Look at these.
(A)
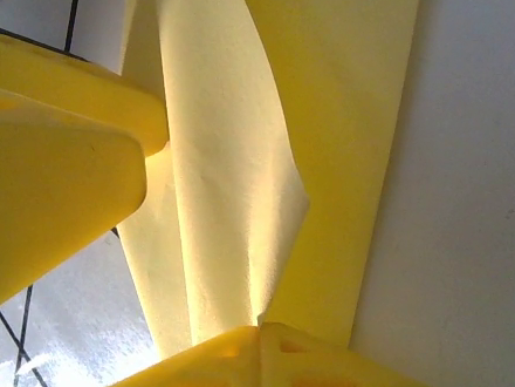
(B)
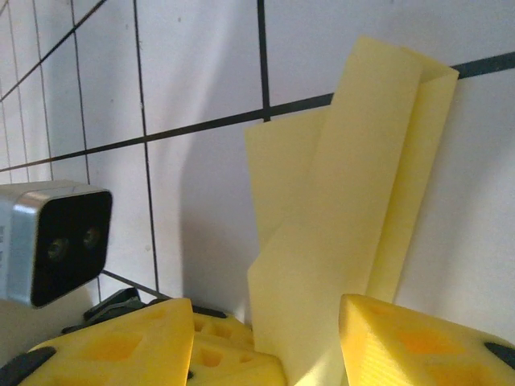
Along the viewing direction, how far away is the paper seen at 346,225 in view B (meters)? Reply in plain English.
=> The paper seen at 346,225 in view B is at a depth of 0.102 m.
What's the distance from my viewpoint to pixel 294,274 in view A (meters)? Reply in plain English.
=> The camera sees pixel 294,274 in view A at a depth of 0.106 m.
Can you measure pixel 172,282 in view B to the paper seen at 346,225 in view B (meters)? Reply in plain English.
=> Going straight from pixel 172,282 in view B to the paper seen at 346,225 in view B covers 0.128 m.
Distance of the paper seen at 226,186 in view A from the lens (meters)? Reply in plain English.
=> The depth of the paper seen at 226,186 in view A is 0.109 m.
